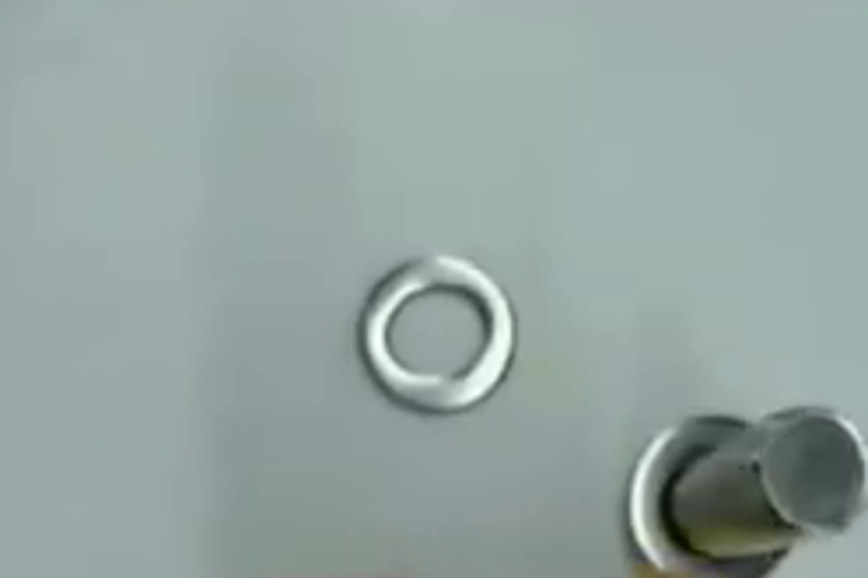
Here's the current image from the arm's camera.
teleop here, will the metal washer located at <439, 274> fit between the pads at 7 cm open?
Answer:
Yep.
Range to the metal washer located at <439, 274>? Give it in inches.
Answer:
6.8
